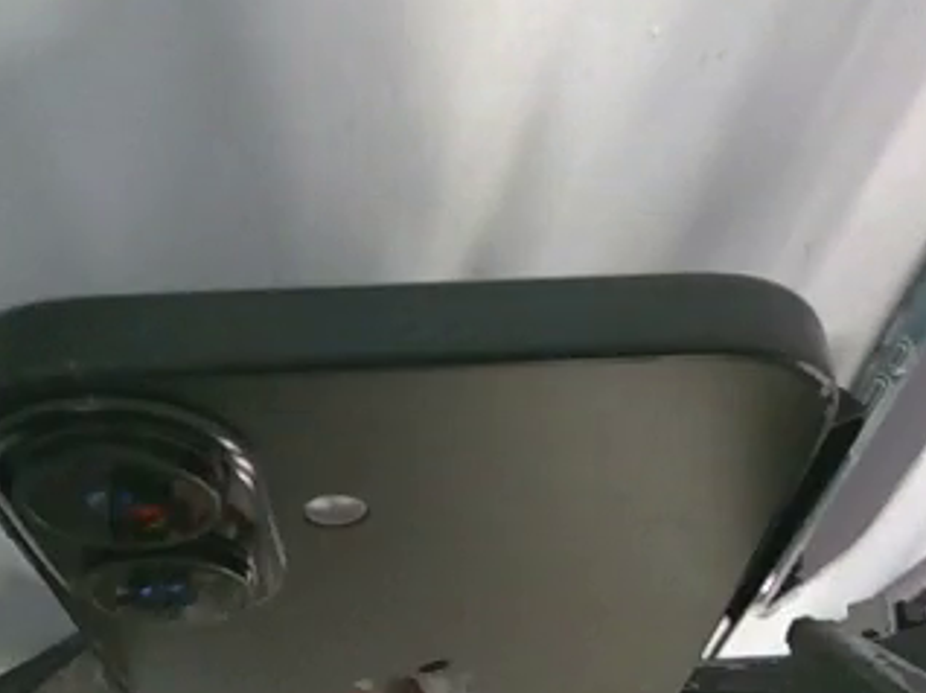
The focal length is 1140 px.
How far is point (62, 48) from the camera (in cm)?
9.2
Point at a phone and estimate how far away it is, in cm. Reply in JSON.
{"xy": [391, 540], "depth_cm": 10.6}
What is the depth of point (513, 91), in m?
0.135
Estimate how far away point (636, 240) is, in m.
0.178
